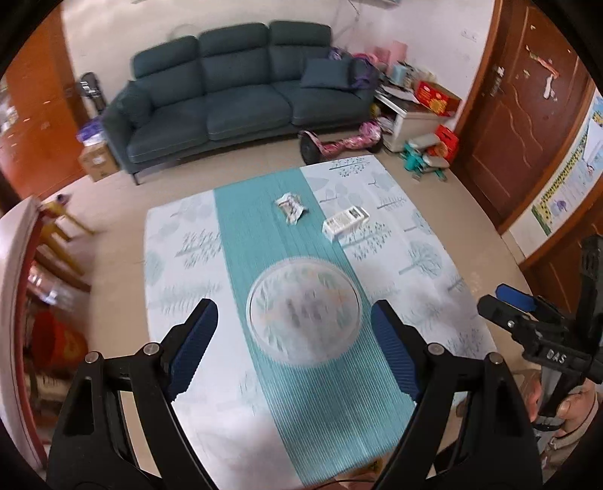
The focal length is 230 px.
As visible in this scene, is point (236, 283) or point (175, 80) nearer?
point (236, 283)

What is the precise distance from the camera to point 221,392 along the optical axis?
0.31 meters

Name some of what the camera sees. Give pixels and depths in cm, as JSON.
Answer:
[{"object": "plate", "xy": [304, 311], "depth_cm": 40.2}, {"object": "crumpled wrapper", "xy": [291, 206], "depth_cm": 53.0}]

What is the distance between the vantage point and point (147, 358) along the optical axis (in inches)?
2.98

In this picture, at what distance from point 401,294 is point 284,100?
155.6 centimetres

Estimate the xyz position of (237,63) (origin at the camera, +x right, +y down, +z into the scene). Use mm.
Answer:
(-486, -1459, 1500)

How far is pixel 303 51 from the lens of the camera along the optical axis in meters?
1.55

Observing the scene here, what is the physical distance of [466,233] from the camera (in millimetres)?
1323

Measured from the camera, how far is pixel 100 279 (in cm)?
106.6

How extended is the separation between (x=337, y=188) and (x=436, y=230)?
1.11 meters

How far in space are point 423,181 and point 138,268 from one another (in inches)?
81.92

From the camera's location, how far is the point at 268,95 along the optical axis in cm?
150.1

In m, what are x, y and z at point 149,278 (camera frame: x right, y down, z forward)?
(-0.312, 0.088, 0.421)

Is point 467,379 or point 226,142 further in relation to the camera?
point 226,142

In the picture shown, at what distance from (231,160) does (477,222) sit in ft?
6.49

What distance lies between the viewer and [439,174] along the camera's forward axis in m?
1.63

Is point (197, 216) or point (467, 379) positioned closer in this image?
point (467, 379)

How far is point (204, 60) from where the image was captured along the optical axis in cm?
141.4
